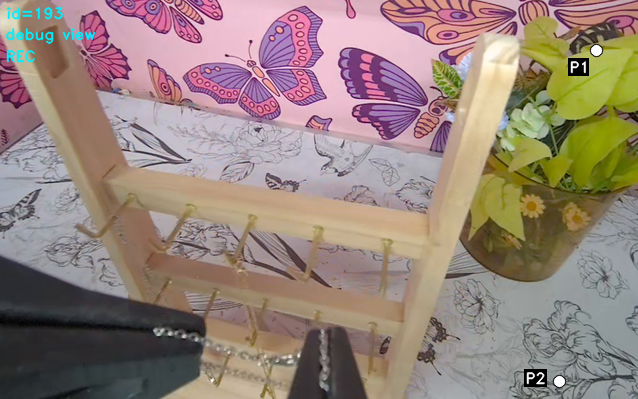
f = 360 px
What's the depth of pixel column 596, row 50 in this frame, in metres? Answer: 0.32 meters
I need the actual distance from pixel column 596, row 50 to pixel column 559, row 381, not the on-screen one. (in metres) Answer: 0.32 meters
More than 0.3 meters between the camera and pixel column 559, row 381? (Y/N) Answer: Y
